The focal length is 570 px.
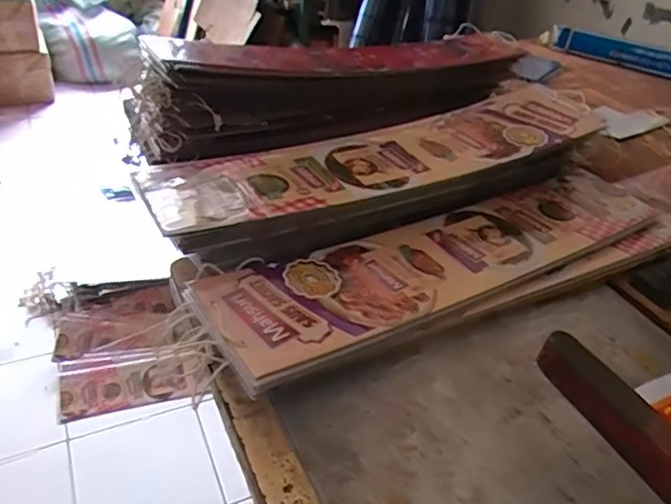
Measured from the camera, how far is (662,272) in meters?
0.628

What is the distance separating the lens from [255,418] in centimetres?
45.0

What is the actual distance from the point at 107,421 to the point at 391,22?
1759mm

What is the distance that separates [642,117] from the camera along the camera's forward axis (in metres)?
1.010

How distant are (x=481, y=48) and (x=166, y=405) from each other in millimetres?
1200

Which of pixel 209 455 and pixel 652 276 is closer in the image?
pixel 652 276

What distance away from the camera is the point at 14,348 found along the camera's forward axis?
1.666 m

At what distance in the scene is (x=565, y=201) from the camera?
0.716 m

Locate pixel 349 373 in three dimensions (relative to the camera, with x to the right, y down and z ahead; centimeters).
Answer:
(1.2, 10.4, 48.6)

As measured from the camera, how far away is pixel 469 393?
481mm

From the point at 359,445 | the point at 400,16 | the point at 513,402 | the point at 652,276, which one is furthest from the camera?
the point at 400,16

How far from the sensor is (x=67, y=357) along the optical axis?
5.214 ft

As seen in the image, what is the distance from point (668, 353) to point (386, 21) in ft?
6.514

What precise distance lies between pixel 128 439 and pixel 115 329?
34.5cm

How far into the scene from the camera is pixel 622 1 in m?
1.932

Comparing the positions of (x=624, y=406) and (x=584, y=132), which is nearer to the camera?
(x=624, y=406)

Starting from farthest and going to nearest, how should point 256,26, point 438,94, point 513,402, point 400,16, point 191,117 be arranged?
point 256,26
point 400,16
point 438,94
point 191,117
point 513,402

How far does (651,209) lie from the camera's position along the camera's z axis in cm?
71.8

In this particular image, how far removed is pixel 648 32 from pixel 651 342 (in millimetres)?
1672

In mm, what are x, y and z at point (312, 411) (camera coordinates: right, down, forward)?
(-18, 128, 457)

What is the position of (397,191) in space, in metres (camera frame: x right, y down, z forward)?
(0.067, -0.065, 0.604)

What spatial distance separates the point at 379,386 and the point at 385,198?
21.0cm
